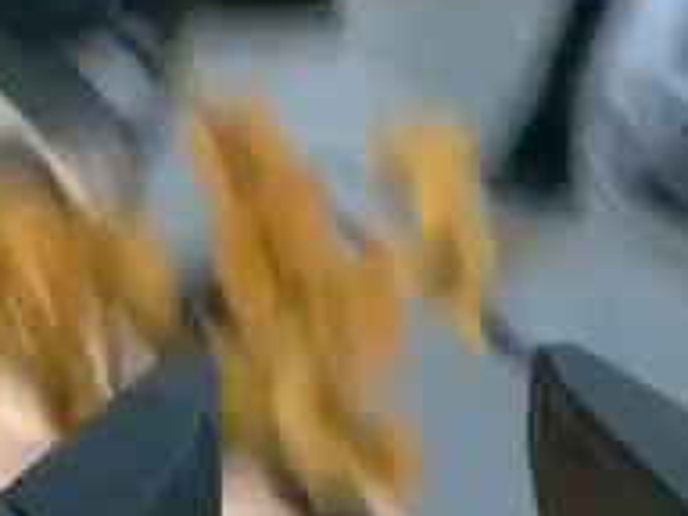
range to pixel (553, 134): 2.98 m
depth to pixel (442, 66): 3.54 m
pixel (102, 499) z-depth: 0.07 m
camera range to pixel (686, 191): 3.19 m
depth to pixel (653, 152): 3.36 m
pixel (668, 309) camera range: 2.64 m
